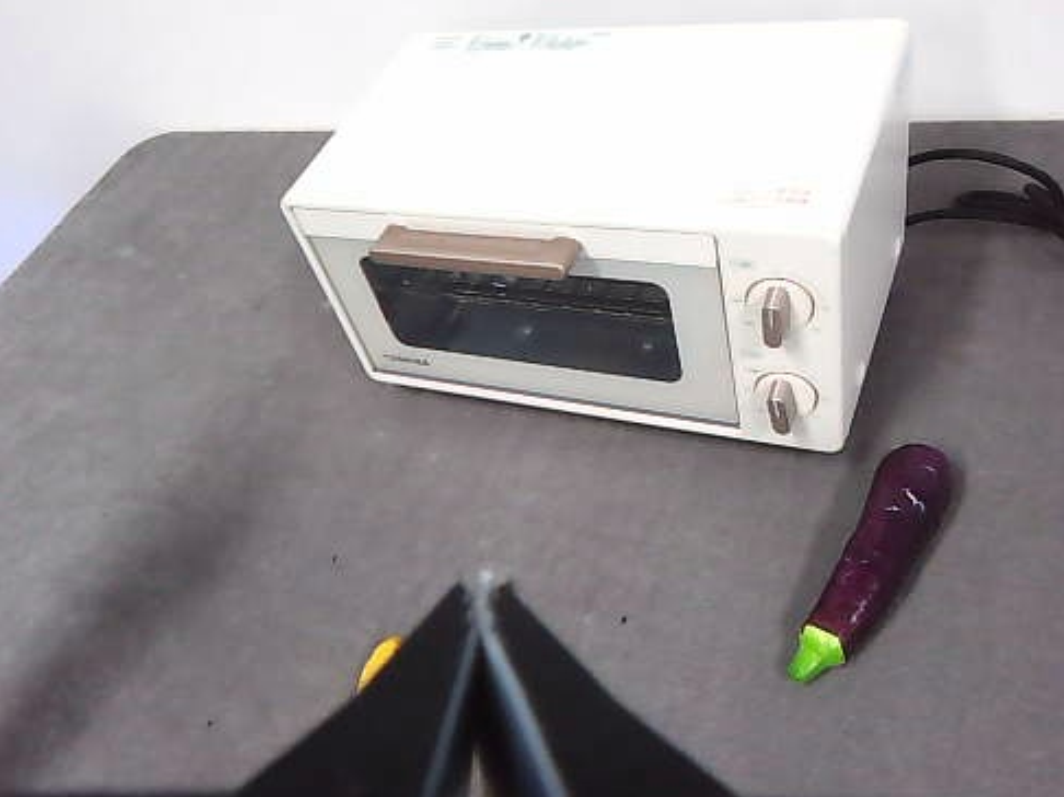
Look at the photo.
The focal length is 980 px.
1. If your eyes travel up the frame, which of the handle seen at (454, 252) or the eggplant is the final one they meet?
The handle.
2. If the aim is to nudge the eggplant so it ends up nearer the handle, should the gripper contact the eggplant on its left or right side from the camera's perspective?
Right.
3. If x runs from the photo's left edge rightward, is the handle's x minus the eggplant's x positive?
No.
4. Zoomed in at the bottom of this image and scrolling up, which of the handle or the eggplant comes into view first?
The eggplant.
